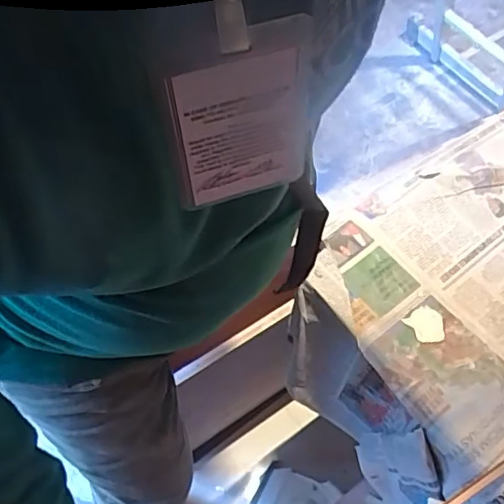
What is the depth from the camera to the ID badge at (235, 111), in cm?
26.1
